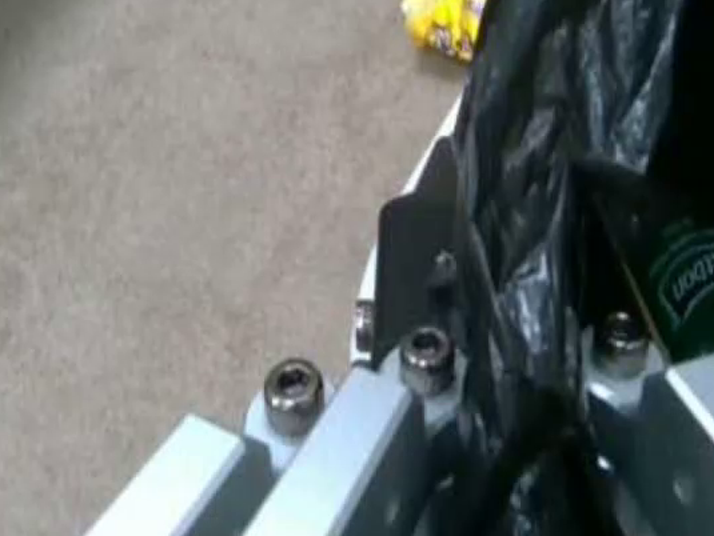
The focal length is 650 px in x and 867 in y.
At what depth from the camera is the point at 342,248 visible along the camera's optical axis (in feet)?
1.48

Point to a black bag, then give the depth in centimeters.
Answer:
(578, 42), 10.6 centimeters

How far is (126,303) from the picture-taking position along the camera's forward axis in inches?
18.24

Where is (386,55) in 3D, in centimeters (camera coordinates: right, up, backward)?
(2.3, 12.4, -49.5)

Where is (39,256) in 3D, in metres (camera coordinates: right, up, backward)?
(-0.230, 0.007, -0.484)

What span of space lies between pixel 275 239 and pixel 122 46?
0.648ft

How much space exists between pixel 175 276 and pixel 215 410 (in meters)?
0.08

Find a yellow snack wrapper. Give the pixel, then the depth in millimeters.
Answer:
[446,16], 465 millimeters

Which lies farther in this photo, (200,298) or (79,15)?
(79,15)

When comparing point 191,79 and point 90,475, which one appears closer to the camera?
point 90,475

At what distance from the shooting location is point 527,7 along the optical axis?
0.355 feet

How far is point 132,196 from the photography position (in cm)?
48.6

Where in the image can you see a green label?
(702, 282)

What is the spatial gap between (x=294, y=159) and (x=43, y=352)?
0.20 m

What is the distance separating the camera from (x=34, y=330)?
467 mm

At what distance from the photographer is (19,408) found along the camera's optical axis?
453mm

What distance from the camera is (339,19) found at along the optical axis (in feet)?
1.68

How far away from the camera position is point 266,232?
0.46 metres

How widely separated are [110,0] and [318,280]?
0.912 feet

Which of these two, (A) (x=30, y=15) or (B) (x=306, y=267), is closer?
(B) (x=306, y=267)
